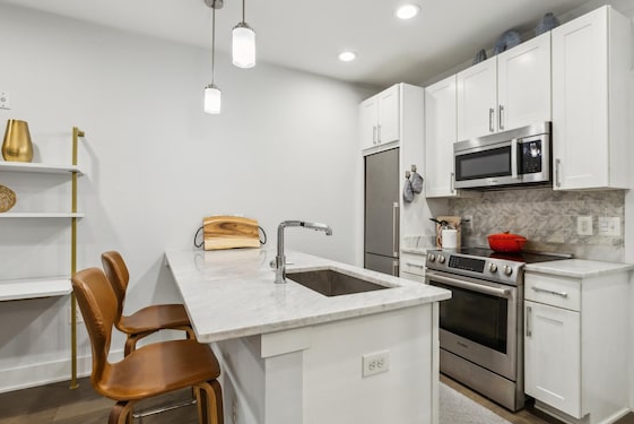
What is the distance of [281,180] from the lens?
3.42 metres

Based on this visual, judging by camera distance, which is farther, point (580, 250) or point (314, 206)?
point (314, 206)

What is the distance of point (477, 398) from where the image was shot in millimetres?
2257

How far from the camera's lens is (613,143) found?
1975 mm

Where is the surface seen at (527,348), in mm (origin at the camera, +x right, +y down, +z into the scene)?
(1325, 861, 2109)

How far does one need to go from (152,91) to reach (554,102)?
304 centimetres

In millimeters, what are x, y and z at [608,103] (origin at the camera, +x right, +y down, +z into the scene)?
(1710, -635, 1958)

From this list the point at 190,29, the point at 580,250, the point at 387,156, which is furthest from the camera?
the point at 387,156

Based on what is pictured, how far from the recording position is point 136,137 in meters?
2.85

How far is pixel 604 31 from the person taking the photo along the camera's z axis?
196cm

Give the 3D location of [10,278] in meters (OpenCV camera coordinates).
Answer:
(-2.16, 0.47, 2.49)

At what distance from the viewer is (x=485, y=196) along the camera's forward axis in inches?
122

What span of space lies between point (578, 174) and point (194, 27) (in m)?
2.95

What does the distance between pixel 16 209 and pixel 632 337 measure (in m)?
4.19

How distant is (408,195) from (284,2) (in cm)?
187

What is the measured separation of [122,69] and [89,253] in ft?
4.88

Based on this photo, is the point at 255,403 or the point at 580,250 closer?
the point at 255,403

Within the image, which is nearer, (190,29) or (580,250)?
(580,250)

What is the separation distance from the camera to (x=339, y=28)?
2728 millimetres

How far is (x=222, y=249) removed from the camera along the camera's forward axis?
116 inches

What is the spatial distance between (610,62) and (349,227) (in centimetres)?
250

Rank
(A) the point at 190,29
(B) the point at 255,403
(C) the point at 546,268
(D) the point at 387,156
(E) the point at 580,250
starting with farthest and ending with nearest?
1. (D) the point at 387,156
2. (A) the point at 190,29
3. (E) the point at 580,250
4. (C) the point at 546,268
5. (B) the point at 255,403

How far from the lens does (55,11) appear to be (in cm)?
260
